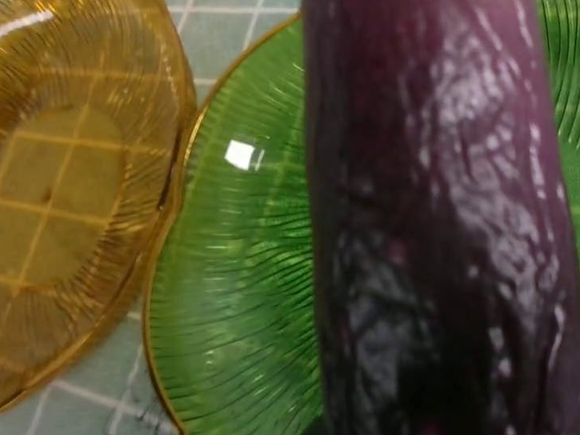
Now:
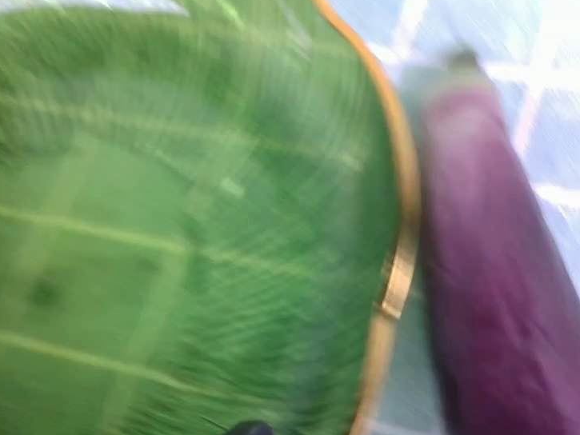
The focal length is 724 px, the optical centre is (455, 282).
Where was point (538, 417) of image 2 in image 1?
out of view
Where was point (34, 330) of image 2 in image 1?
hidden
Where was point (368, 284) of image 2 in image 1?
out of view
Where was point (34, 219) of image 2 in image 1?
hidden
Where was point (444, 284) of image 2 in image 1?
out of view
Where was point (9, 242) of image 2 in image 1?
hidden
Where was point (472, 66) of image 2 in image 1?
out of view
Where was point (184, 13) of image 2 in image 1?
out of view
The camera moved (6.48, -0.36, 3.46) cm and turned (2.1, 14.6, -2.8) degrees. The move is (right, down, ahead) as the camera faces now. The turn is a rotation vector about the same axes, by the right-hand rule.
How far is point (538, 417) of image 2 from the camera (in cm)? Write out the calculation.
Match in image 1: out of view, so can't triangulate
Depth by eye ~ 15.4 cm
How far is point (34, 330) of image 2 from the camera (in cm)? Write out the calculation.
Match in image 1: hidden, so can't triangulate
Depth by eye ~ 21.3 cm
